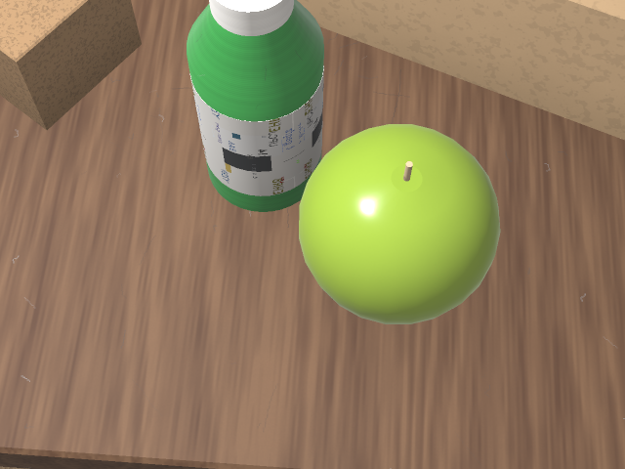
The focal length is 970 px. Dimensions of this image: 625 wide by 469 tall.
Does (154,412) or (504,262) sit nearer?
(154,412)

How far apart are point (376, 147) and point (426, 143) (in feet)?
0.063

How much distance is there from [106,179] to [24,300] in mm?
66

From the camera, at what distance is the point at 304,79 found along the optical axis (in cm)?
35.7

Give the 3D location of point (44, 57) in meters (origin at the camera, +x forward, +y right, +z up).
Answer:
(0.415, -0.115, 0.076)

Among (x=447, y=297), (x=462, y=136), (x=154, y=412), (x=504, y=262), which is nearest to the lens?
(x=447, y=297)

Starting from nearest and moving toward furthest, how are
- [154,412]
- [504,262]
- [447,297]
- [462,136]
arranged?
[447,297], [154,412], [504,262], [462,136]

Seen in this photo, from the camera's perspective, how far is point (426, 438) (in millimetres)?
386

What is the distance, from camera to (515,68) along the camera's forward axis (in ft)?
1.444

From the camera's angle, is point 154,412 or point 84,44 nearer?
point 154,412

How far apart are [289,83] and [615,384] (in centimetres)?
18.2

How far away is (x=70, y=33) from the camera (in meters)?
0.420

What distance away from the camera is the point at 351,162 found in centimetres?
36.3

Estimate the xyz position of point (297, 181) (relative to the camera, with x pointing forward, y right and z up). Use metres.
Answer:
(0.416, -0.007, 0.023)

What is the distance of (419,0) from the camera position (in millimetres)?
429

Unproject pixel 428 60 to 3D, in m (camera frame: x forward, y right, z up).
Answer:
(0.462, 0.055, 0.084)

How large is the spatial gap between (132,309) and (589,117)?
0.738 ft

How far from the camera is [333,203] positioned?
35.9 cm

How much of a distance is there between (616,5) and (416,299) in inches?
5.78

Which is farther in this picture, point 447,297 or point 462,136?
point 462,136

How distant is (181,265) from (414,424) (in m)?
0.121

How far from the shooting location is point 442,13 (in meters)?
0.430

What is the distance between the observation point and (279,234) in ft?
1.399
